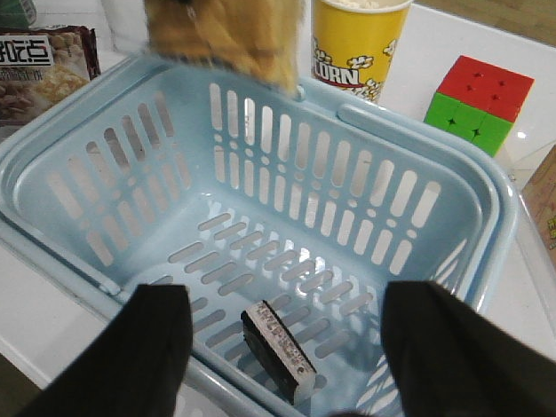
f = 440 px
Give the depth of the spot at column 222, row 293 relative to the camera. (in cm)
About 43.1 cm
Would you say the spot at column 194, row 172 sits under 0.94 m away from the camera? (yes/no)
Yes
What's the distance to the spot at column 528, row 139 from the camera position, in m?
About 0.572 m
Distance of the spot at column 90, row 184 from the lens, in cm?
About 36.1 cm
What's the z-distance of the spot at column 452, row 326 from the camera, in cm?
About 9.3 cm
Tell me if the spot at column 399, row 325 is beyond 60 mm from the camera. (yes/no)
Yes
